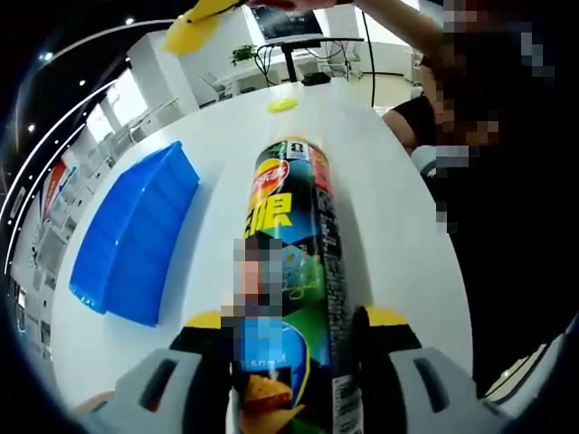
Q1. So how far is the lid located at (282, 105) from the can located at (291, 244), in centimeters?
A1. 39.6 centimeters.

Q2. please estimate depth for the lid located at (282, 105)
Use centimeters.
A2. 37.6 centimeters.

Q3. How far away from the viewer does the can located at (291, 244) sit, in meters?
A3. 0.091 meters.

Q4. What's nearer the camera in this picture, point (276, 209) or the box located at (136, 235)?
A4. Point (276, 209).

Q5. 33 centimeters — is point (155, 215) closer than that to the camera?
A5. Yes.

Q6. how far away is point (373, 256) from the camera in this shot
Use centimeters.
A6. 14.5 centimeters.

